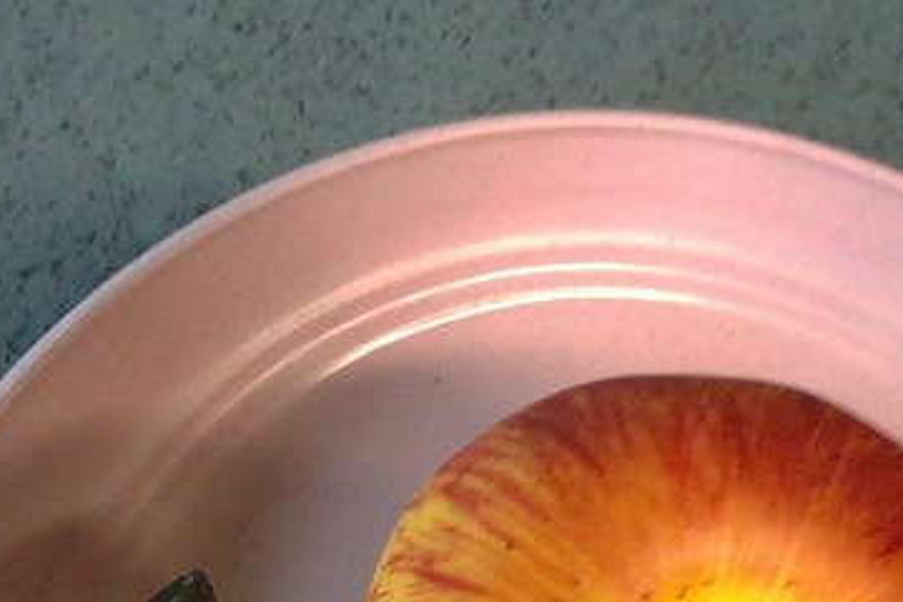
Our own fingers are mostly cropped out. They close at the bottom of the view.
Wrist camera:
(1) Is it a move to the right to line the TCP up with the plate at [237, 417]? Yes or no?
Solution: No
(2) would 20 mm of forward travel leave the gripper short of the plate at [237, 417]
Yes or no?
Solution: Yes
